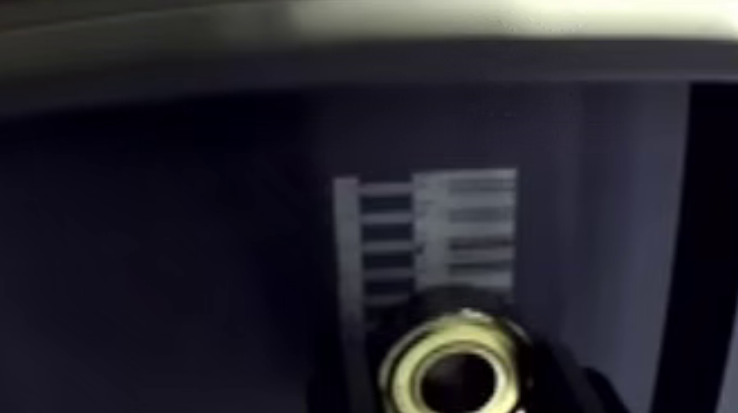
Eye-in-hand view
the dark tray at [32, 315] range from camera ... 6.8 in
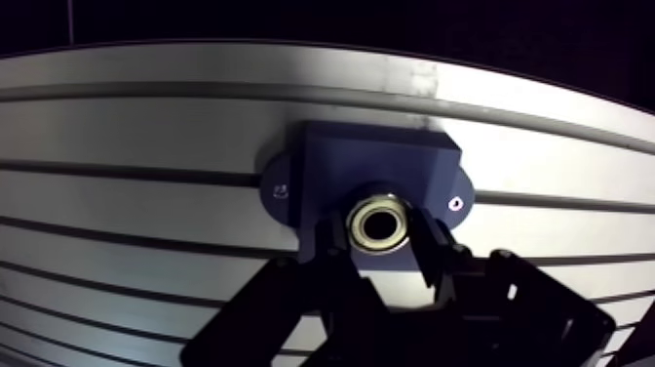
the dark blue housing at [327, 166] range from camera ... 6.7 in
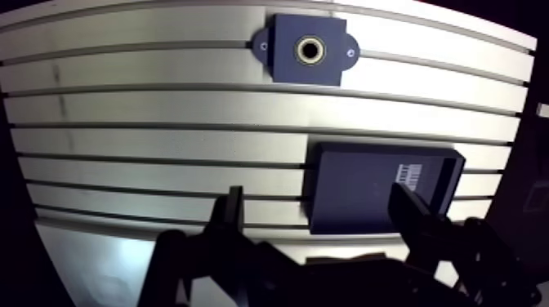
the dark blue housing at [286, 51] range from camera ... 12.3 in
